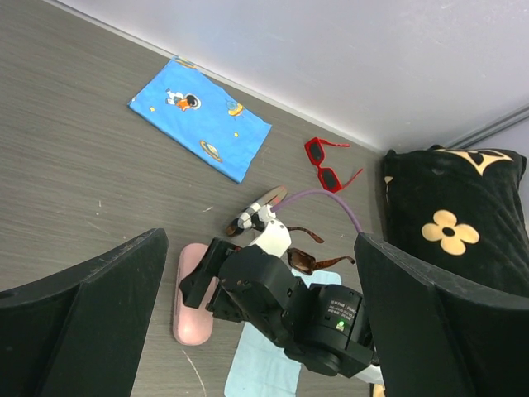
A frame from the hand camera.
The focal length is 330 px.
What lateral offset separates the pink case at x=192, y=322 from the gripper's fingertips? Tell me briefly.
Maybe 10.9 cm to the left.

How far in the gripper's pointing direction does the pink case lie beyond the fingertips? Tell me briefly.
Close to 8.5 cm.

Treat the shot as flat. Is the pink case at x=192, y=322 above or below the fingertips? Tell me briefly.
The pink case at x=192, y=322 appears below the fingertips in the shot.

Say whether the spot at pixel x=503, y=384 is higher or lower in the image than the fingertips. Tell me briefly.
The spot at pixel x=503, y=384 is lower in the image.

